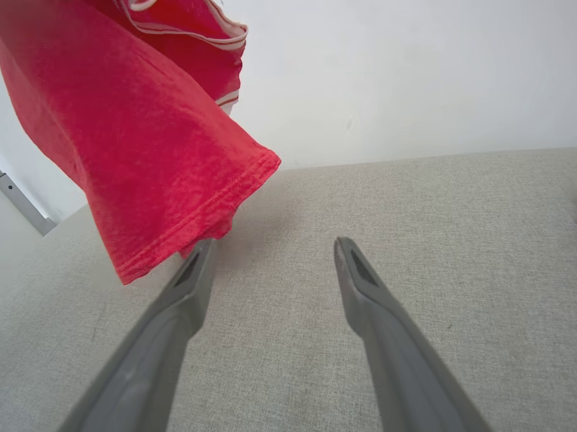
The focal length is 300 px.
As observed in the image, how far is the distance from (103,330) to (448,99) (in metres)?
0.549

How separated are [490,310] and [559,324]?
0.119ft

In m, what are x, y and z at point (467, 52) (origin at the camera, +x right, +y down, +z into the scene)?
(0.260, -0.238, 0.423)

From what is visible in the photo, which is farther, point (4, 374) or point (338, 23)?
point (338, 23)

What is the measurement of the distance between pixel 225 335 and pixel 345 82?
1.441 feet

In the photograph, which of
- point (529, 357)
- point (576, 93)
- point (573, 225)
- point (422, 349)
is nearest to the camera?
point (422, 349)

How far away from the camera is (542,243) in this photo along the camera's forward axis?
21.9 cm

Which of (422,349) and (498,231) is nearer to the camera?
(422,349)

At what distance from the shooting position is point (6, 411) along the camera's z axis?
0.740ft

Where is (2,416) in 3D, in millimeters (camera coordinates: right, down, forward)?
(-234, 164, 223)

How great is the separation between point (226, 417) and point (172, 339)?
0.147 m

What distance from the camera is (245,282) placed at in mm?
256

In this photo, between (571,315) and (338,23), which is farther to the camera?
(338,23)

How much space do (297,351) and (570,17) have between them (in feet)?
1.753

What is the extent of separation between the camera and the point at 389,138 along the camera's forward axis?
1.740 ft

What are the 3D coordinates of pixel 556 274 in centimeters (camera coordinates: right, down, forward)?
(18.2, 4.0, 19.7)

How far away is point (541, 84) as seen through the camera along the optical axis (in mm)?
421

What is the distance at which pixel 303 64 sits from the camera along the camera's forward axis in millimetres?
492

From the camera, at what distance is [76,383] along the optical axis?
0.737 feet

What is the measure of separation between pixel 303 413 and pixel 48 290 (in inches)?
12.68

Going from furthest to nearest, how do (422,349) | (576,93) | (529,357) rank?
(576,93), (529,357), (422,349)

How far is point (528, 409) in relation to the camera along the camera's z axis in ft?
0.479

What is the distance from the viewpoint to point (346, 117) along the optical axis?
52.7 cm
